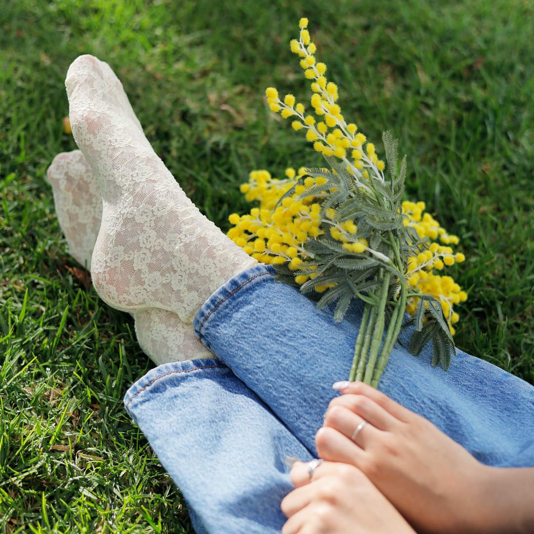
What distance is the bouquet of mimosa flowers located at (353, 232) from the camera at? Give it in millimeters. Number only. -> 730
